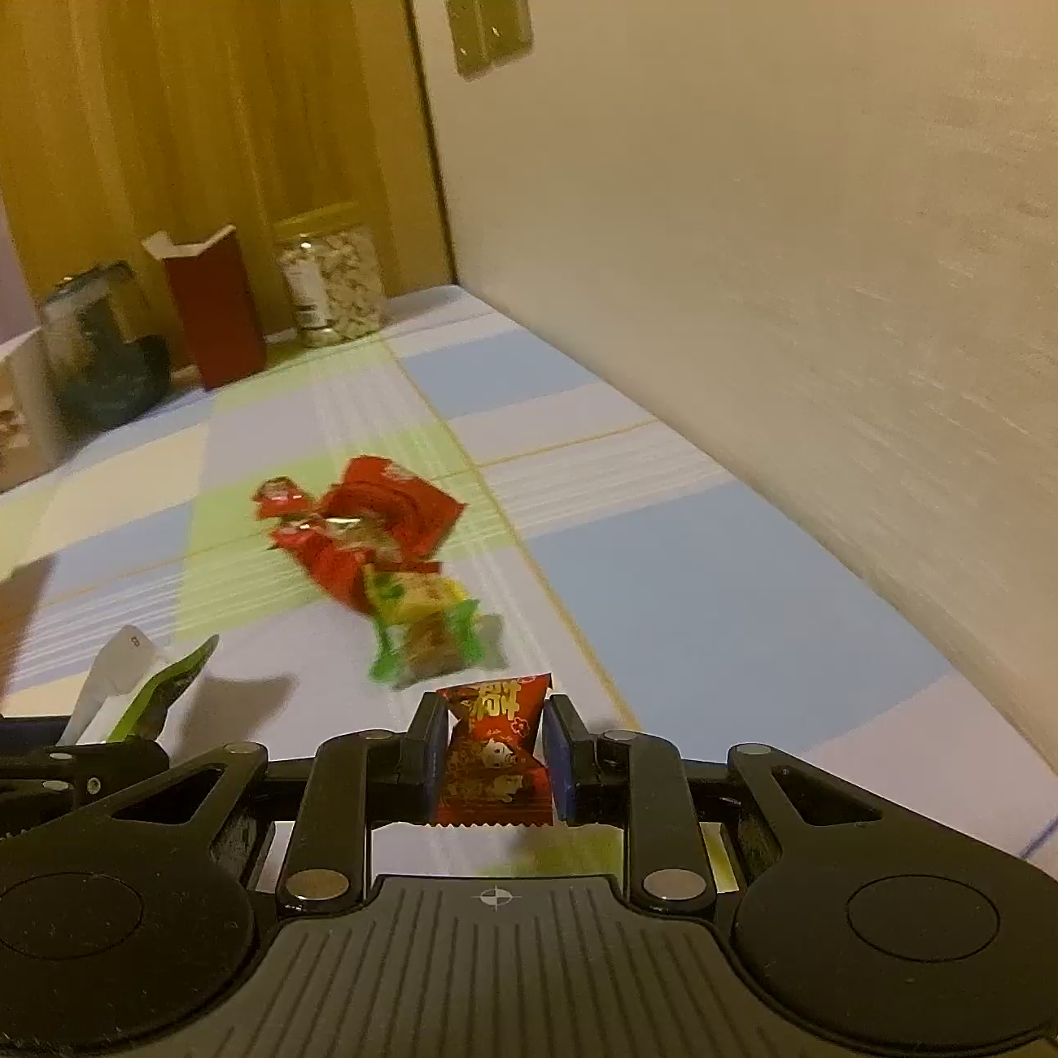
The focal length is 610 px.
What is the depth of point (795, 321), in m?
0.223
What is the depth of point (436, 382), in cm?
45.6
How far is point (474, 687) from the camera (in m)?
0.145
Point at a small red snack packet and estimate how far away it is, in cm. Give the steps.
Location: (413, 509)
Edge pixels: (342, 480), (447, 534)
Size in pixels = √((447 − 342)² + (534 − 480)²) = 118 px
Physical size ≈ 5.8 cm
Depth = focal length × physical size ÷ size in pixels = 610 × 5.8 ÷ 118 = 30.0 cm
